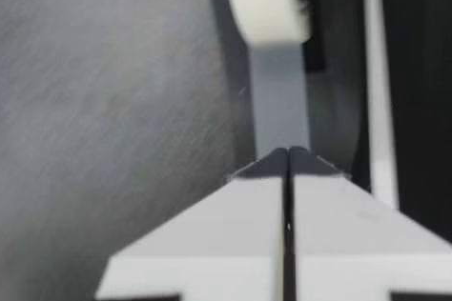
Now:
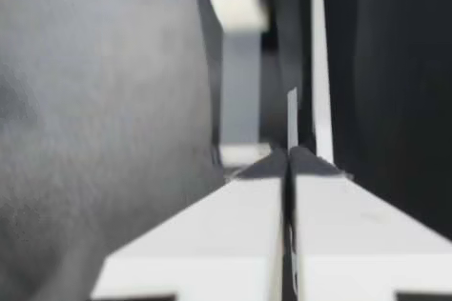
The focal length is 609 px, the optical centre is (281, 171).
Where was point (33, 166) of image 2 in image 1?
[8, 210]
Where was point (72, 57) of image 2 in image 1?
[53, 77]
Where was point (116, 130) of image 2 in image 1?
[110, 171]
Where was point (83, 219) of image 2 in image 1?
[70, 278]
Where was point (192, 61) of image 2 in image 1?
[207, 85]
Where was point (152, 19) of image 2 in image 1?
[154, 30]
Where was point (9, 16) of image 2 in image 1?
out of view
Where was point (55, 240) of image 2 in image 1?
out of view
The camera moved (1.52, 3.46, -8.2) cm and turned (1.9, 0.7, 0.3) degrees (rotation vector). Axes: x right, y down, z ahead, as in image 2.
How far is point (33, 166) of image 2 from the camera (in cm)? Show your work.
In image 1: (8, 210)
Lens distortion: small
Corrected for the turn = (8, 210) rotated by (-1.9, -0.7, -0.3) degrees = (-1, 232)
Shift in y = 232 - 166 = 66 px
Pixels from centre = 232 - 171 = 61 px
Depth = (focal length * move down - pixels from centre * move ahead) / shift = (609 * 3.46 - 61 * (-8.2)) / 66 = (2107.14 - (-500.2)) / 66 = 2607.34 / 66 = 39.5 cm
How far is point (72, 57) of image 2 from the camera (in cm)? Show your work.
In image 1: (53, 77)
Lens distortion: small
Corrected for the turn = (53, 77) rotated by (-1.9, -0.7, -0.3) degrees = (45, 98)
Shift in y = 98 - 57 = 41 px
Pixels from centre = 98 - 171 = -73 px
Depth = (focal length * move down - pixels from centre * move ahead) / shift = (609 * 3.46 - (-73) * (-8.2)) / 41 = (2107.14 - 598.6) / 41 = 1508.54 / 41 = 36.8 cm
